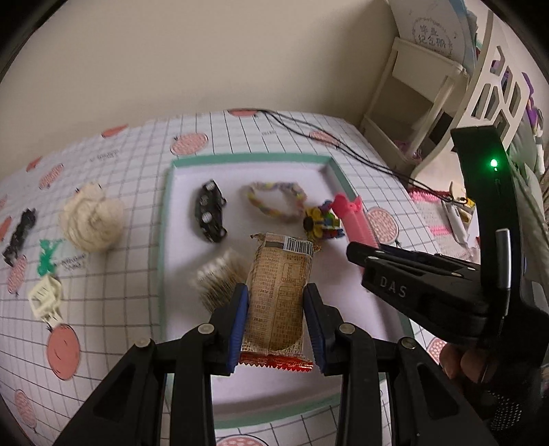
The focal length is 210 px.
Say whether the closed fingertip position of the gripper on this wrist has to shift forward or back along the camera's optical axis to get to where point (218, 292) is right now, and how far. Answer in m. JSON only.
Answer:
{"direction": "forward", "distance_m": 0.025}

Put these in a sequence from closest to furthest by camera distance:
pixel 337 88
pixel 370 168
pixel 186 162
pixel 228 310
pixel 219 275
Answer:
pixel 228 310 → pixel 219 275 → pixel 186 162 → pixel 370 168 → pixel 337 88

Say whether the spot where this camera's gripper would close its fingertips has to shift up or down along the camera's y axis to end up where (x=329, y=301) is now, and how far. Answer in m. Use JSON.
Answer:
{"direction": "down", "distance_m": 0.032}

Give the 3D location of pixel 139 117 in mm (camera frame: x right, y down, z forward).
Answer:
(-300, -266, 345)

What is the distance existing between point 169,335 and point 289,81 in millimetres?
525

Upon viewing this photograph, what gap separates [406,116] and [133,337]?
0.83 meters

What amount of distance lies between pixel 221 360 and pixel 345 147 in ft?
1.37

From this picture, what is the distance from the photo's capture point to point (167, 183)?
0.22 metres

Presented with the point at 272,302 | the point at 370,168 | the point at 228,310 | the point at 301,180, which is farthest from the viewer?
the point at 370,168

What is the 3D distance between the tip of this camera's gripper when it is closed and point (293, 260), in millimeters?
23

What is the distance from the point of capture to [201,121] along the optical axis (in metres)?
0.35

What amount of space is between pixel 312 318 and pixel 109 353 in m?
0.20

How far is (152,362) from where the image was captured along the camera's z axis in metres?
0.06

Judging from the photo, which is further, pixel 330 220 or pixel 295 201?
pixel 295 201

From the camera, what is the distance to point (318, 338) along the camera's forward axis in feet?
0.26

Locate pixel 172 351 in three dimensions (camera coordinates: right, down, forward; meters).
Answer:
(-0.040, 0.046, 0.067)

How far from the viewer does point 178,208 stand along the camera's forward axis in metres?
0.23

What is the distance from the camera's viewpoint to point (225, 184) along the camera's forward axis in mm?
264

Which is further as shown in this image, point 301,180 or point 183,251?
point 301,180

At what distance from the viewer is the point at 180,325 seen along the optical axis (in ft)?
0.55

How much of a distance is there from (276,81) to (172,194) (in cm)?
36.3

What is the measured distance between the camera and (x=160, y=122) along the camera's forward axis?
0.34 m

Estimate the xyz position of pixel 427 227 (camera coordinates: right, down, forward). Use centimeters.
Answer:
(27.1, -1.4, 30.1)

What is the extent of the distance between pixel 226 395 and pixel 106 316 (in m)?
0.14

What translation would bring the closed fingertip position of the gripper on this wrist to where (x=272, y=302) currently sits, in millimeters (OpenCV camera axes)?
(0, 3, -14)

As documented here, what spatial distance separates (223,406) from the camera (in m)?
0.14
